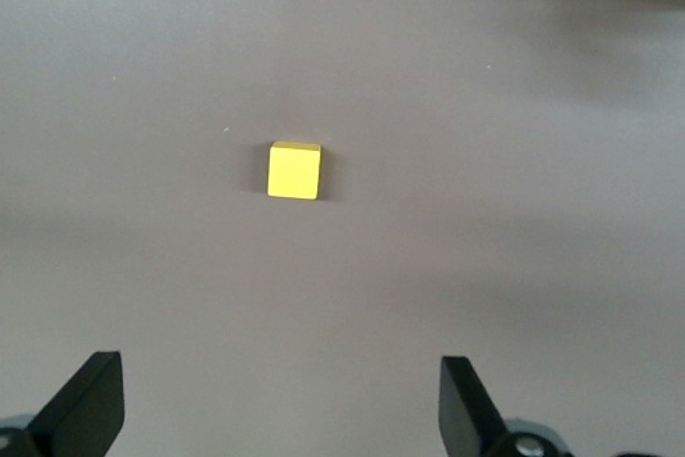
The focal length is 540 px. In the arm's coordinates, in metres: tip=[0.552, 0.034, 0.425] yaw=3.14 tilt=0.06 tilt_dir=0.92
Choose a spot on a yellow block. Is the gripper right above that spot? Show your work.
Yellow block: at (295, 162)
Where the gripper would land: (323, 161)
Gap right in the image ≈ -0.026 m
Gap up in the image ≈ 0.006 m
Image right, in the arm's axes = (cos(yaw), sin(yaw)) = (cos(3.14), sin(3.14)) = (-1.000, 0.002)
Image up, in the arm's axes = (-sin(yaw), cos(yaw)) = (-0.002, -1.000)
Move = gap right × image right + gap up × image up = -0.026 × (-1.000, 0.002) + 0.006 × (-0.002, -1.000) = (0.026, -0.006) m
Goal = tip + move = (0.552, 0.034) + (0.026, -0.006) = (0.578, 0.028) m
Distance to move = √(0.026² + (-0.006)²) = 0.027 m
Lined up (within 0.02 m)? 0.027 ≥ 0.02, so no
